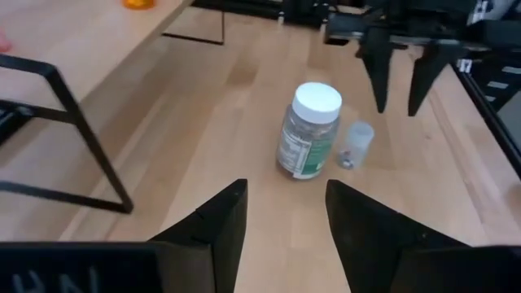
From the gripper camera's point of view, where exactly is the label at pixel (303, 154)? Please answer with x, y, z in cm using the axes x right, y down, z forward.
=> (4.6, 0.5, 29.9)
